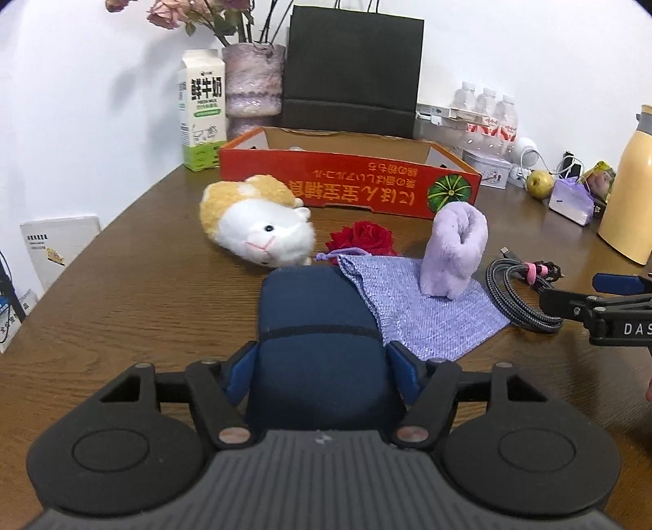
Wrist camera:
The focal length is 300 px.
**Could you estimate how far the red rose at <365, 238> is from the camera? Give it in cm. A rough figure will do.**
I'd estimate 25 centimetres.

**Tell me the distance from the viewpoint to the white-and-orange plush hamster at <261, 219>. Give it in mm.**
That's 225 millimetres.

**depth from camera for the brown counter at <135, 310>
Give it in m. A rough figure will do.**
Approximately 0.20 metres.

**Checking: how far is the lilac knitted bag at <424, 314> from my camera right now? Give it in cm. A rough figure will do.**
That's 20 centimetres.

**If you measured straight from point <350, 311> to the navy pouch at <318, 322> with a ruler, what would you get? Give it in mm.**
I'd say 18 millimetres.

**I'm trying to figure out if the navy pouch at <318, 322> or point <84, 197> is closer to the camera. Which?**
Going with the navy pouch at <318, 322>.

